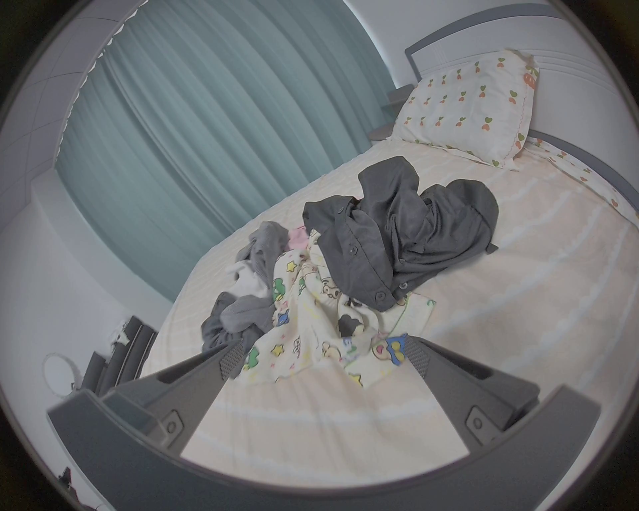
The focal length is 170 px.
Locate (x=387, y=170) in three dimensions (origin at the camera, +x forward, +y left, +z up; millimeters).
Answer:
(250, -110, 137)

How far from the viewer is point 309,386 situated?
0.210 m

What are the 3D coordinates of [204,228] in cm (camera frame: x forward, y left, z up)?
(133.2, 101.0, 24.0)

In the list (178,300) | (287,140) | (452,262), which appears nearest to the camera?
(452,262)

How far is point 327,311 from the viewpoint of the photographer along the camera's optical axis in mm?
236

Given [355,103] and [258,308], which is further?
[355,103]

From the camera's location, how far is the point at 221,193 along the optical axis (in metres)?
1.198

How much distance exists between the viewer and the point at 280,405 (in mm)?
205

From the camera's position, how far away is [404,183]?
21.6 centimetres

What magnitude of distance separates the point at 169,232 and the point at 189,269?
467 millimetres

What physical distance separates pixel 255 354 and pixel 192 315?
0.547 metres

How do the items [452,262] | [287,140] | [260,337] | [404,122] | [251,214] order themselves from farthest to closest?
[251,214]
[287,140]
[404,122]
[260,337]
[452,262]

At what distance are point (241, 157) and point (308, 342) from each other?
1274 mm

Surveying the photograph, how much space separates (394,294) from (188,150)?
153.7 cm

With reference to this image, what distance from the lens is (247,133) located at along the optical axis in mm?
972

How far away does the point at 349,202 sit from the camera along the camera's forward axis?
26.8 cm

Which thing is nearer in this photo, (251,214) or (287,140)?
(287,140)

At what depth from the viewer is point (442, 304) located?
0.615 ft

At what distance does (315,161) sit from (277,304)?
1134mm

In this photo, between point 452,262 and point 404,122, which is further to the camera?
point 404,122

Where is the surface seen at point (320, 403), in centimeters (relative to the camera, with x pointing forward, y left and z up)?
(18.5, -0.2, -19.5)

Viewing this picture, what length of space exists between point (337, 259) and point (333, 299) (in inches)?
2.25

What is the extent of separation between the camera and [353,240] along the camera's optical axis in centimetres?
22.7
